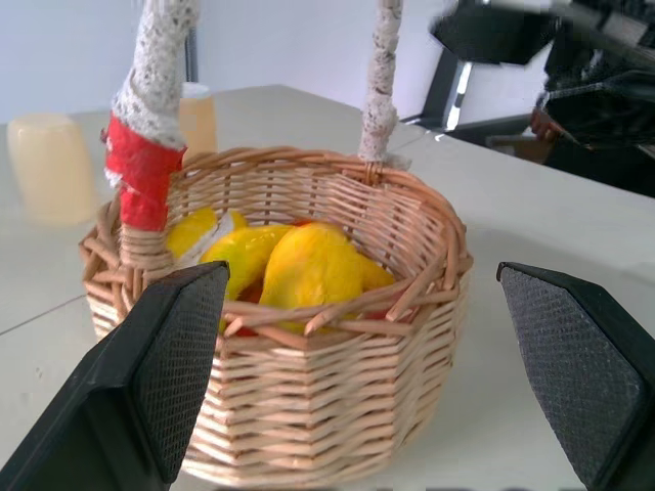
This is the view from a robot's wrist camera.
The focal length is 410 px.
Is the spot at (597,80) or the spot at (178,335) the nearer one?
Answer: the spot at (178,335)
Quick one: depth of the taped handle at (144,165) in cm?
Answer: 12.4cm
Please identify which of the spot at (126,320) and the spot at (232,340) is nearest the camera.
Answer: the spot at (126,320)
Depth estimate for the spot at (134,87), please. Measure in cm.
Answer: 11.7cm
How far do you reckon the spot at (134,87) is from the spot at (262,311) in cm?
Answer: 7.9cm
what is distance between the spot at (178,335) and the taped handle at (144,165)
Measure in cm.
Answer: 7.3cm
